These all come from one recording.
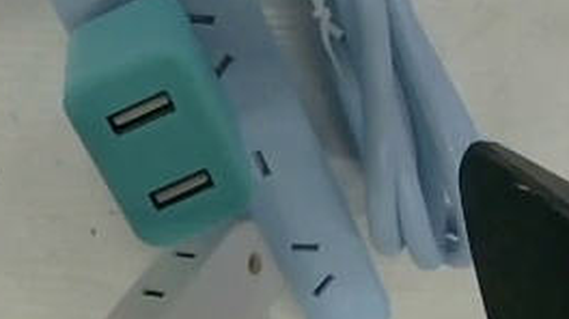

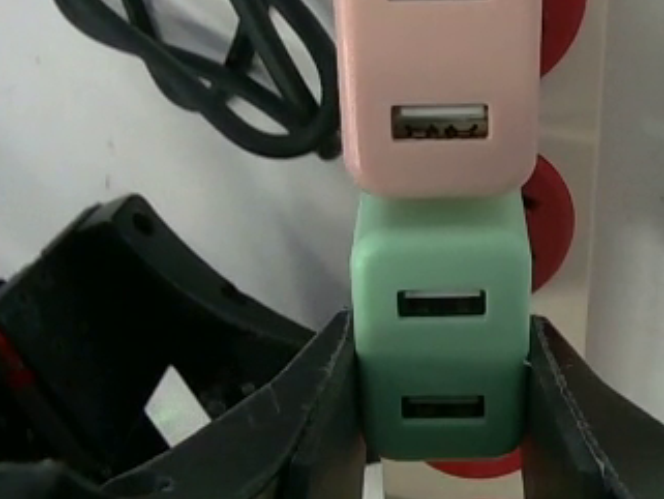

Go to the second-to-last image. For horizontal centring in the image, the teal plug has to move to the right.
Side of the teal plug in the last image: right.
